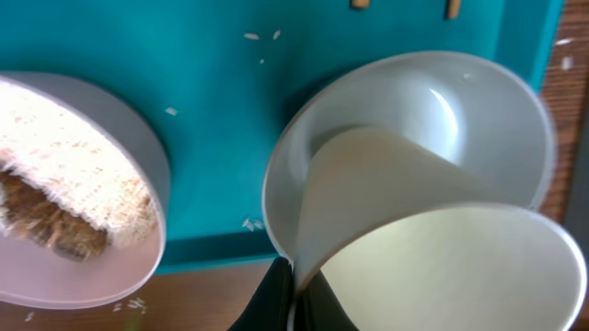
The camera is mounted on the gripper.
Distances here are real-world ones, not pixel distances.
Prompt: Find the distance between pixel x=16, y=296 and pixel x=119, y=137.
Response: 10.2 centimetres

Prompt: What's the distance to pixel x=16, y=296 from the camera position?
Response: 14.6 centimetres

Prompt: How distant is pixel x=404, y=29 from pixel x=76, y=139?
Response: 16.6 centimetres

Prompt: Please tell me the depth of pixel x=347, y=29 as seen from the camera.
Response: 13.5 centimetres

